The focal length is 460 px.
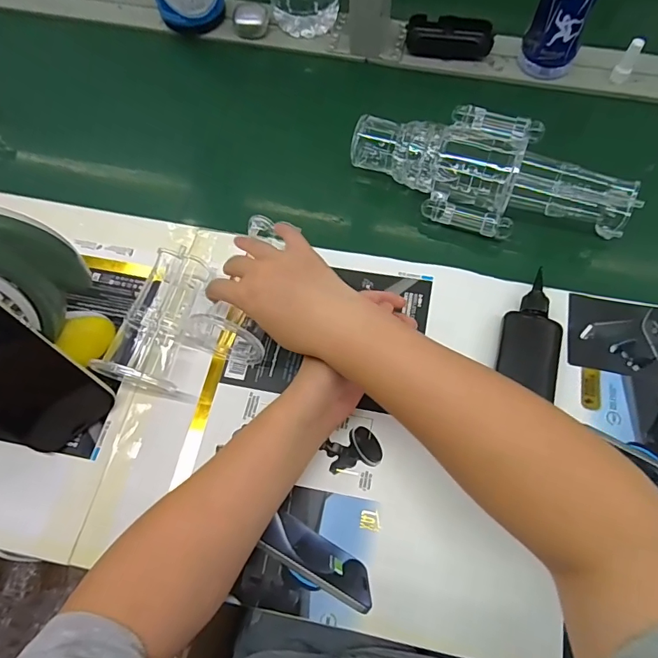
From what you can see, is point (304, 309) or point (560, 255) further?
point (560, 255)

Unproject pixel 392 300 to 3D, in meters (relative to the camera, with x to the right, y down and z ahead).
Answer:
(0.056, -0.025, 0.400)

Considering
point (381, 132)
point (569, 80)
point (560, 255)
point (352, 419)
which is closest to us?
point (352, 419)

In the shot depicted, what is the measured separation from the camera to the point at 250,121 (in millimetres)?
856

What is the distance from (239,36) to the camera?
63.3 centimetres

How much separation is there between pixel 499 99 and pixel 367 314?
1.590 ft

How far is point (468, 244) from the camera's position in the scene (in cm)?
52.1

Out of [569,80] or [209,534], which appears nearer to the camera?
[209,534]

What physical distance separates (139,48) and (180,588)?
2.418ft

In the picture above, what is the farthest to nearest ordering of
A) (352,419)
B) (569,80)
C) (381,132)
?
(569,80) > (381,132) > (352,419)

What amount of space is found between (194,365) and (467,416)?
26.5 cm

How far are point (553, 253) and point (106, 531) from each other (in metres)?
0.808

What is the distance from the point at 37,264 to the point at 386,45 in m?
0.516

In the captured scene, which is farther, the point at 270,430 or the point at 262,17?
the point at 262,17

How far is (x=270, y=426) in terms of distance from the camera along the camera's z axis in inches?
13.56

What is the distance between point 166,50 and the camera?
0.717 metres

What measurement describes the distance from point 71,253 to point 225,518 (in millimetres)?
243

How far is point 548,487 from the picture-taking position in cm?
25.8

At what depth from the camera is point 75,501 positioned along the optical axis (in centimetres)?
39.6

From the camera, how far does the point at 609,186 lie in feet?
1.511

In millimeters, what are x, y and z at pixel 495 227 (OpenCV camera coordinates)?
(177, -107, 478)

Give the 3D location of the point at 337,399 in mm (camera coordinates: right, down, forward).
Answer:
(7, 56, 357)

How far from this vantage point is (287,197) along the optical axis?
0.964 meters
